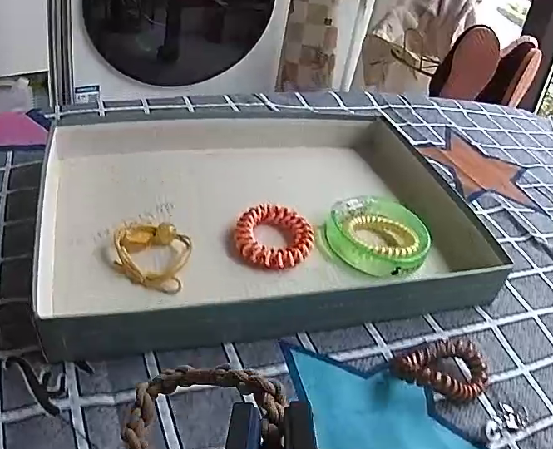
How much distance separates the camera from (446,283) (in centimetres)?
29.5

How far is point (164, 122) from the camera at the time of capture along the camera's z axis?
0.403m

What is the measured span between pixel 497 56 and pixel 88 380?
3.218 feet

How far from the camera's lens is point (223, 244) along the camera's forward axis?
33.2cm

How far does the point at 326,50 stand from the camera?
59.17 inches

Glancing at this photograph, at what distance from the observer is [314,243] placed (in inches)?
13.61

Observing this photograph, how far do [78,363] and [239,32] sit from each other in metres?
1.220

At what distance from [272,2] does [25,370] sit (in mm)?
1266

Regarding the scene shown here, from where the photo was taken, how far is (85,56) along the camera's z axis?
1.186 m

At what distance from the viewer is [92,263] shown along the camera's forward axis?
0.301 m

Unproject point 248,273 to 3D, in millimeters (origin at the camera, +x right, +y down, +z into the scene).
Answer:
(-17, 30, 314)

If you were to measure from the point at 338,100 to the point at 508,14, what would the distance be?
1.059 metres

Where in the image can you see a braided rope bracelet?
(185, 407)

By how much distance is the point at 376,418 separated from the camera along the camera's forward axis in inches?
9.66

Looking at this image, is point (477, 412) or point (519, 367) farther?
point (519, 367)

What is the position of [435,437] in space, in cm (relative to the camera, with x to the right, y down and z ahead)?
(8.3, 10.9, 24.0)

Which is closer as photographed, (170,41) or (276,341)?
(276,341)

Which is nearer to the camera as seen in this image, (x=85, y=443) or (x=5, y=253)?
(x=85, y=443)
